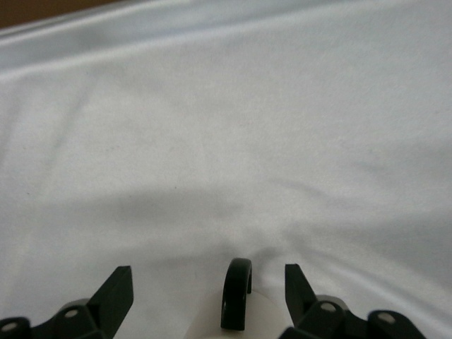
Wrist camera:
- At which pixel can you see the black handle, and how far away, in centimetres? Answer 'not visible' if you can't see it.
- column 236, row 293, 20.3 cm
